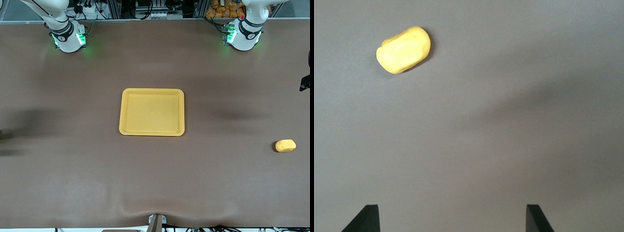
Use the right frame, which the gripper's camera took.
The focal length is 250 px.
Input: Is the width of the potato at x=403, y=48 above 3.1 centimeters?
A: Yes
B: No
Output: A: Yes
Input: What is the real-world size of the potato at x=403, y=48 at its longest?
A: 16.8 centimeters
B: 29.9 centimeters
C: 53.1 centimeters
D: 9.4 centimeters
Output: D: 9.4 centimeters
